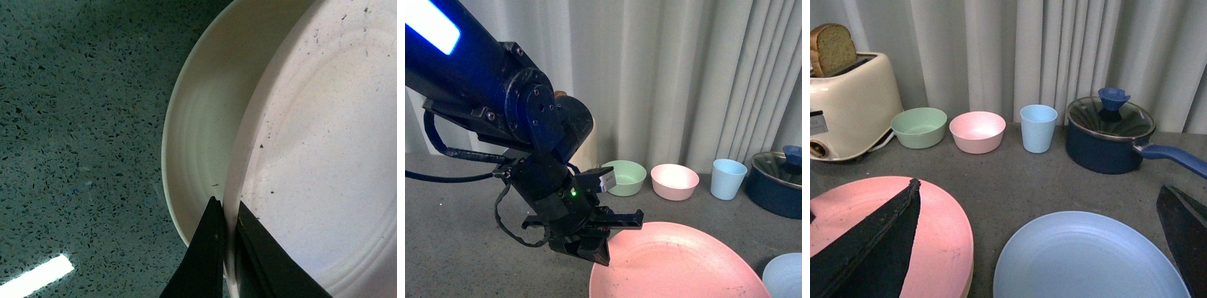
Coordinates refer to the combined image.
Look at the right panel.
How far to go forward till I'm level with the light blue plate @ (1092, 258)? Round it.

7 inches

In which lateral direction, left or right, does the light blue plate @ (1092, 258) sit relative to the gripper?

Right

